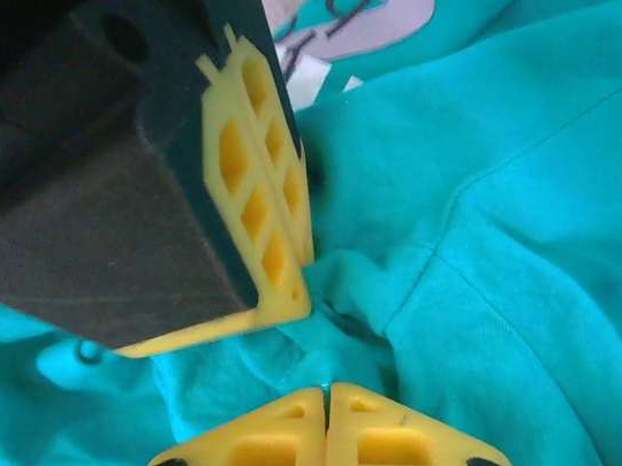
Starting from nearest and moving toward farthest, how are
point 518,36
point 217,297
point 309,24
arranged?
1. point 217,297
2. point 518,36
3. point 309,24

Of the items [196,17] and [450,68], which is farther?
[450,68]

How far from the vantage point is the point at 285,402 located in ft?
0.27

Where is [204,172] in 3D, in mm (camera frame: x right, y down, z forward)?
(-14, -8, 61)

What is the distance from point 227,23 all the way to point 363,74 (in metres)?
0.08

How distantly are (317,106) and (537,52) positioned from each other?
0.186 ft

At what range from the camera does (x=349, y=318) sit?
0.10m

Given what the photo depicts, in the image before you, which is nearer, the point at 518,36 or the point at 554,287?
the point at 554,287

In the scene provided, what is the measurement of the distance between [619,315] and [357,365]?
0.222 ft

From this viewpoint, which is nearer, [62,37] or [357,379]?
[62,37]

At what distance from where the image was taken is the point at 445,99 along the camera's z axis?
112 millimetres

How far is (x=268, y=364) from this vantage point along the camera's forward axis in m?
0.11

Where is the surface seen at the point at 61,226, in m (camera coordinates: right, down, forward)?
(-0.034, -0.001, 0.061)

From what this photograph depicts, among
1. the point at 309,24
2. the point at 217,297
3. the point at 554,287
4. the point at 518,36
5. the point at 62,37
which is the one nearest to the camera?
the point at 62,37

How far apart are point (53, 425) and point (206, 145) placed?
113 millimetres

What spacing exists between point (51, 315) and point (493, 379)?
86 mm

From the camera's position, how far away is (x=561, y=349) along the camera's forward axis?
9.0 cm

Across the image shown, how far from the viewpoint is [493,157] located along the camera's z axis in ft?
0.35

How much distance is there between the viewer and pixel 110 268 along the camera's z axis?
0.220 feet

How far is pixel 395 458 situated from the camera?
0.07 meters

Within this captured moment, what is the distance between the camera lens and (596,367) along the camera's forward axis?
3.43 inches

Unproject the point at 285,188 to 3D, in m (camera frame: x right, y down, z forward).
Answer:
(-0.005, -0.009, 0.095)

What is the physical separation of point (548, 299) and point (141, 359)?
0.371 ft
